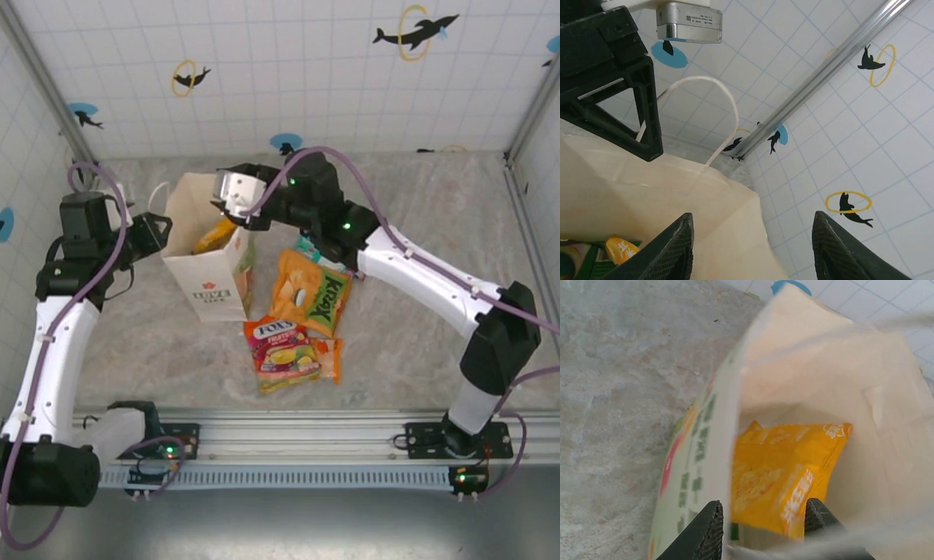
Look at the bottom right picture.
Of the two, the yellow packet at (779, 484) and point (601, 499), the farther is point (601, 499).
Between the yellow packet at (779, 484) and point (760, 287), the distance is 19 inches.
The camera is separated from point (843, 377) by 9 inches.
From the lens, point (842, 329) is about 8 inches away.
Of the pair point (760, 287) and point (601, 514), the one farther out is point (760, 287).
